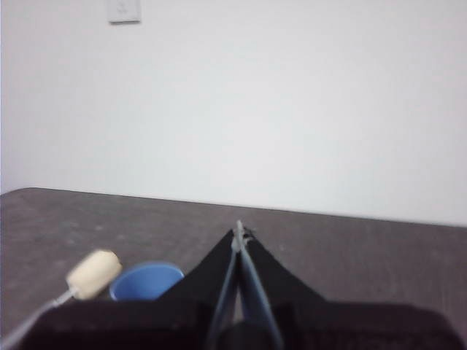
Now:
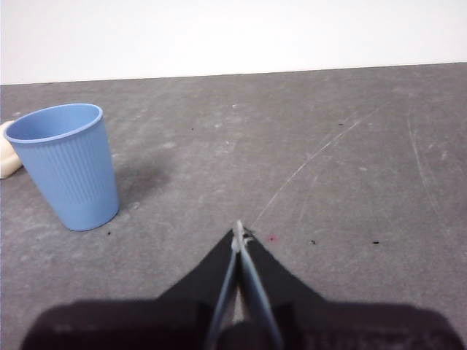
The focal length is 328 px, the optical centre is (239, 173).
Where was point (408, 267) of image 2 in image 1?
out of view
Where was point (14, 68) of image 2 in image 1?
[101, 181]
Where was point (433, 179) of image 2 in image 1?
out of view
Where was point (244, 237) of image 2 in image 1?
on the gripper
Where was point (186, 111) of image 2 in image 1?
hidden
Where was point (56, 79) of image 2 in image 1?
[133, 194]
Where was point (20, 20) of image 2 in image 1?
[116, 148]
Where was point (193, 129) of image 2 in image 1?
hidden
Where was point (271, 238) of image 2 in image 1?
out of view
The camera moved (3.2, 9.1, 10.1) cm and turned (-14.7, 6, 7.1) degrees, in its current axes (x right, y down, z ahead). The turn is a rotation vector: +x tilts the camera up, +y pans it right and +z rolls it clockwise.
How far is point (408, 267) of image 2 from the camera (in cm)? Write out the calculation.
Same point in image 1: out of view, so can't triangulate
Estimated depth ≈ 26.1 cm
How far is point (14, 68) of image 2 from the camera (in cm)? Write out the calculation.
Same point in image 1: (101, 181)
Lens distortion: small
Without the rotation = (101, 181) rotated by (14.7, -6, -7.1) degrees = (52, 115)
Parallax in y = 115 - 68 = 47 px
Pixels from centre = 115 - 173 = -58 px
Depth = (focal length * move down - pixels from centre * move ahead) / parallax = (328 * 9.1 - (-58) * 10.1) / 47 = (2984.8 - (-585.8)) / 47 = 3570.6 / 47 = 76.0 cm
